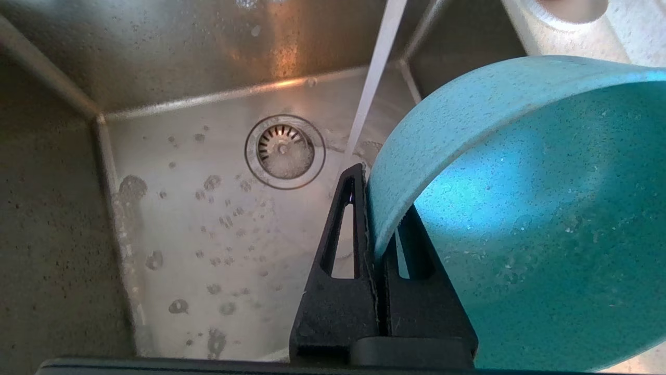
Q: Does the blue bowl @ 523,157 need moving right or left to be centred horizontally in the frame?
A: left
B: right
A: A
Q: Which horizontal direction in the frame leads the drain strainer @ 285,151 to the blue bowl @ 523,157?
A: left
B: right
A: B
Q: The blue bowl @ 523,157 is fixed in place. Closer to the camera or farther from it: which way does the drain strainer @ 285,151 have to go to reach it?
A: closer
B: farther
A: A
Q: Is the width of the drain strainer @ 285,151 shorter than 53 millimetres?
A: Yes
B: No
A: B
